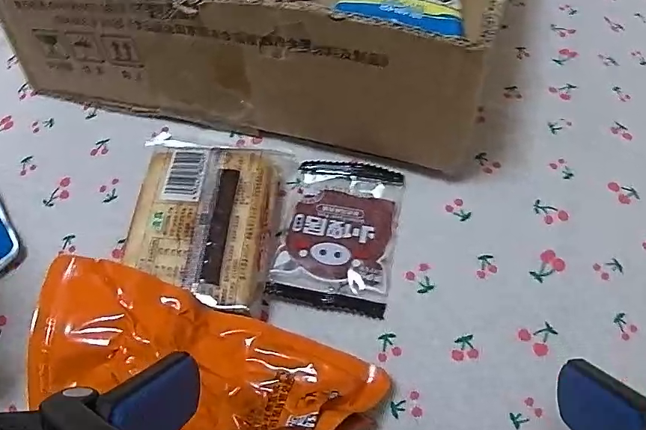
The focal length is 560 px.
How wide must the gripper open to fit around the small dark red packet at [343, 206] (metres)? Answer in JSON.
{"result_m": 0.045}
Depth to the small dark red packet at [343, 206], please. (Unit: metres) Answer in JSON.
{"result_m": 0.239}
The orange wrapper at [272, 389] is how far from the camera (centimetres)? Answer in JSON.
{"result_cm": 17.5}
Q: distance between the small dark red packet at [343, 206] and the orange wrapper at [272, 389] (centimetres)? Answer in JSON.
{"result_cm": 9.1}
